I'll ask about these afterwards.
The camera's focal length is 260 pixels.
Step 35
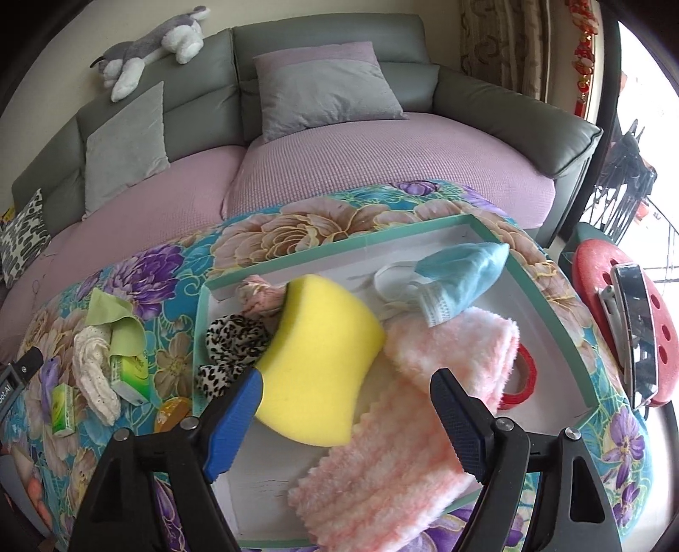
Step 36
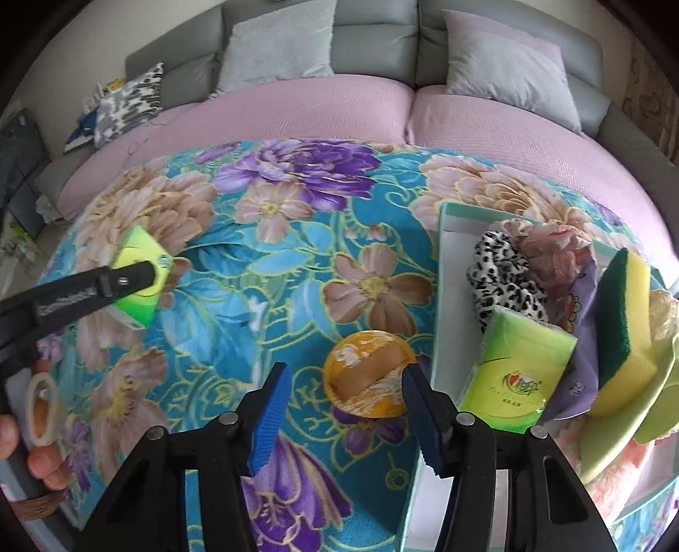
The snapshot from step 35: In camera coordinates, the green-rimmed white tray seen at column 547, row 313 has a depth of 17.3 cm.
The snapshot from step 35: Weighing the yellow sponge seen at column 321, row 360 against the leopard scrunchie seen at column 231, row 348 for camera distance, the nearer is the yellow sponge.
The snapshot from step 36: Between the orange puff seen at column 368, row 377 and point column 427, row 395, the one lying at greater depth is the orange puff seen at column 368, row 377.
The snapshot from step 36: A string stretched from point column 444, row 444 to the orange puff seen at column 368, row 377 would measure 7.2 cm.
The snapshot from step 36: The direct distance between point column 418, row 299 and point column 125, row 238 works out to 21.2 cm.
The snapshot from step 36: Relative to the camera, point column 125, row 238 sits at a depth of 13.1 cm.
